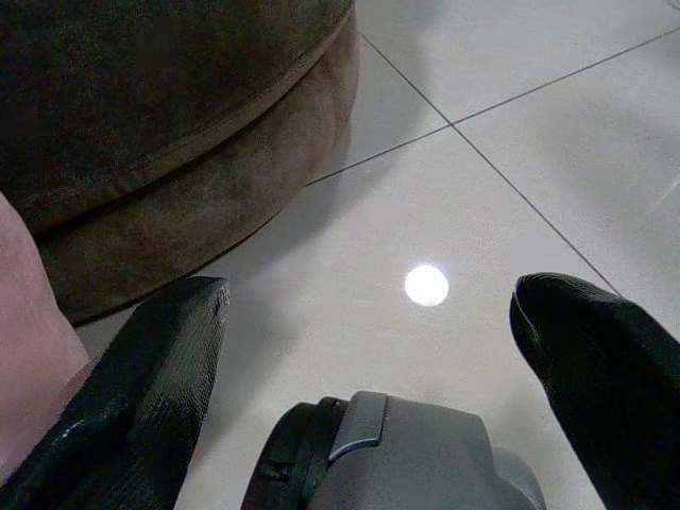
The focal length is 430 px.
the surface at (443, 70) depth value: 25.6 in.
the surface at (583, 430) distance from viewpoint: 3.1 in.
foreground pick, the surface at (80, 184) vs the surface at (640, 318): The surface at (640, 318).
